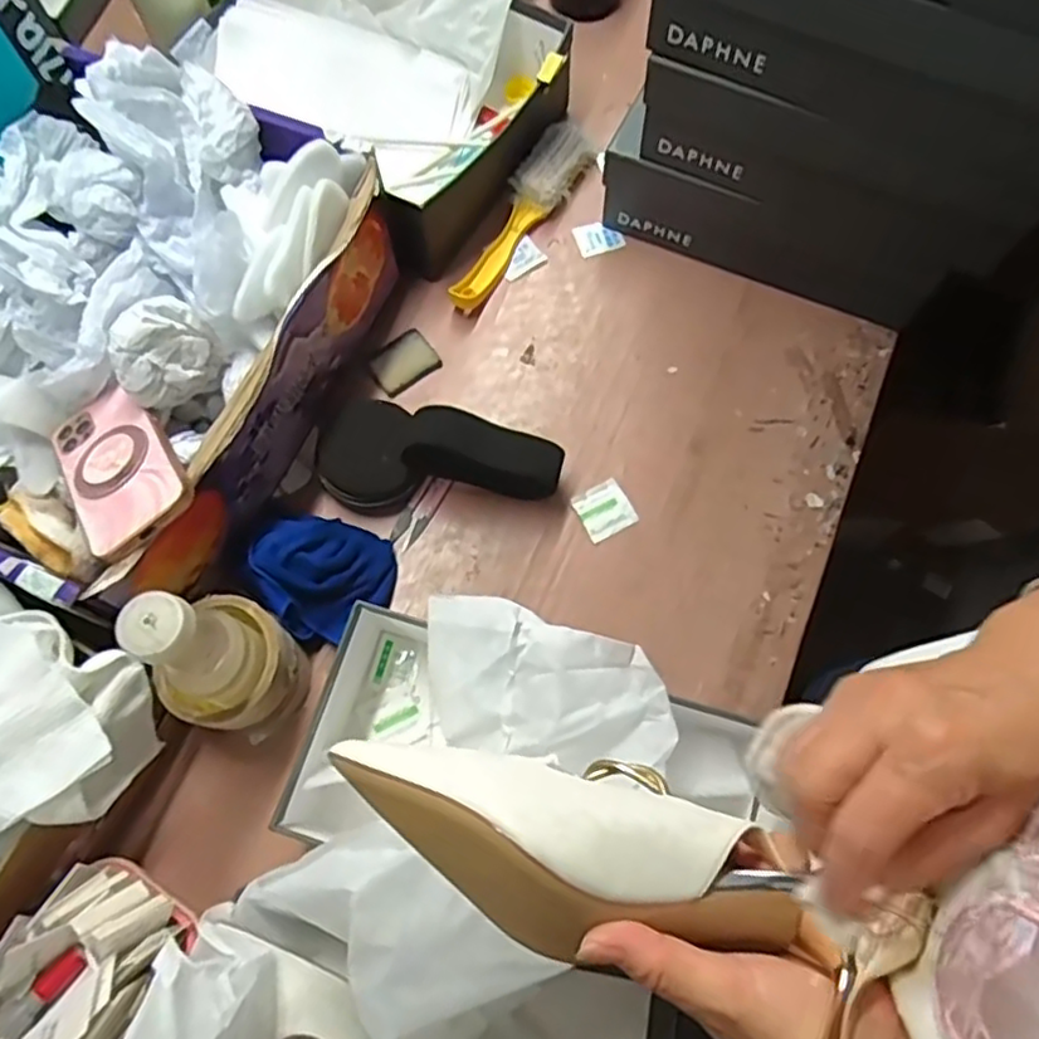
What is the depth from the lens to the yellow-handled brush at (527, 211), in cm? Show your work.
Opposite edges: (583, 131), (451, 302)
Physical size across the line of sight ≈ 20.6 cm
Size in the image = √((583 − 451)² + (302 − 131)²) = 216 px
Focal length ≈ 770 px
Distance = focal length × physical size ÷ size in the image = 770 × 20.6 ÷ 216 = 73.4 cm
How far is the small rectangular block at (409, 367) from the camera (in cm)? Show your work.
Opposite edges: (374, 382), (430, 344)
Physical size across the line of sight ≈ 6.1 cm
Size in the image = √((430 − 374)² + (382 − 344)²) = 68 px
Distance = focal length × physical size ÷ size in the image = 770 × 6.1 ÷ 68 = 69.1 cm
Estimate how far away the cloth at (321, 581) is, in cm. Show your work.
Opposite edges: (244, 577), (397, 577)
Physical size across the line of sight ≈ 12.1 cm
Size in the image = 397 − 244 = 153 px
Distance = focal length × physical size ÷ size in the image = 770 × 12.1 ÷ 153 = 60.9 cm
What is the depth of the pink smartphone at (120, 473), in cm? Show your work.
Opposite edges: (69, 417), (154, 527)
Physical size across the line of sight ≈ 9.6 cm
Size in the image = √((154 − 69)² + (527 − 417)²) = 139 px
Distance = focal length × physical size ÷ size in the image = 770 × 9.6 ÷ 139 = 53.2 cm
